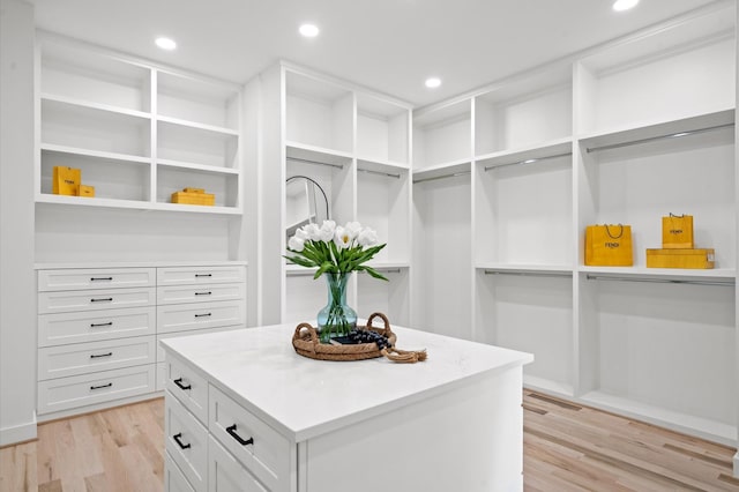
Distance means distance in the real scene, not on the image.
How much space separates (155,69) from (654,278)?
3962 millimetres

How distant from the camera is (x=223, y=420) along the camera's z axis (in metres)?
1.23

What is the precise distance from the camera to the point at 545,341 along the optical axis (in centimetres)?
368

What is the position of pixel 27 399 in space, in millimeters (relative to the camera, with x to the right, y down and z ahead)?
(-2065, 923, 2613)

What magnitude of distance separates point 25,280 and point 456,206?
11.5ft

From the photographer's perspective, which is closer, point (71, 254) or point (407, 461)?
point (407, 461)

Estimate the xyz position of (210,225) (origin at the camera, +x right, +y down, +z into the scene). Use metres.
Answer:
(-1.41, -0.18, 3.86)

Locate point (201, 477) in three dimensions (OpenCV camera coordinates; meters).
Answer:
(-0.53, 0.73, 1.36)

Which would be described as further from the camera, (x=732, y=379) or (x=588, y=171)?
(x=588, y=171)

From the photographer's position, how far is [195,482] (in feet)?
4.61

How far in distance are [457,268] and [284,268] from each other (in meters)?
1.87

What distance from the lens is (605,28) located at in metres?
2.84

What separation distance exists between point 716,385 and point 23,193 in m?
4.44

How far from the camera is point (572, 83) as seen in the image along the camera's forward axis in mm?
3430

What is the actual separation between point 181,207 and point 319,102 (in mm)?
1563

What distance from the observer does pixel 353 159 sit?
3789 millimetres

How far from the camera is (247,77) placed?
12.1 ft

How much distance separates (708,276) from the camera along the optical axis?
255 cm

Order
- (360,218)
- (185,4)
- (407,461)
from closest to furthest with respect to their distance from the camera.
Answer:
(407,461) < (185,4) < (360,218)

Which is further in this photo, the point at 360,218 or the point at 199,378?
the point at 360,218

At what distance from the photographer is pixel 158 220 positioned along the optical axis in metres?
3.57

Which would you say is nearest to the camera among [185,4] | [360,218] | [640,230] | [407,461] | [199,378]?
[407,461]

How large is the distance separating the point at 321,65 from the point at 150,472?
2.97 m
